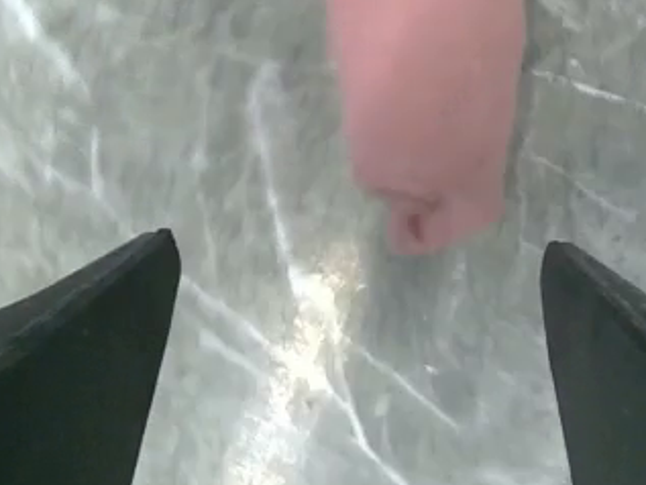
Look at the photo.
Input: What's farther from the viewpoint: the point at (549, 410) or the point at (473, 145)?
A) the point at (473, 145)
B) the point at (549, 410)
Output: B
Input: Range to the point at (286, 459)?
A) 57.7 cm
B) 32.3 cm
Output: B
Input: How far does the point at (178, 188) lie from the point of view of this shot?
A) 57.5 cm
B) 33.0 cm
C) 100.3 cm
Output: B
